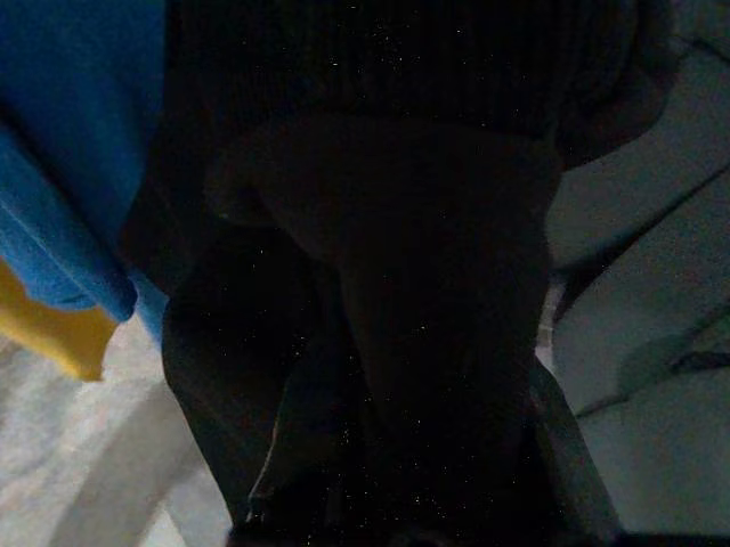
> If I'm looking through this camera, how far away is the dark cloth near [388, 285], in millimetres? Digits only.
57
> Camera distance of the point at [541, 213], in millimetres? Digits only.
60
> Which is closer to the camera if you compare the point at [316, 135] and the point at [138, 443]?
point at [316, 135]
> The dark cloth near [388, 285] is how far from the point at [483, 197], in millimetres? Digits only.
16
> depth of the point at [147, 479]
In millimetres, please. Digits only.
622
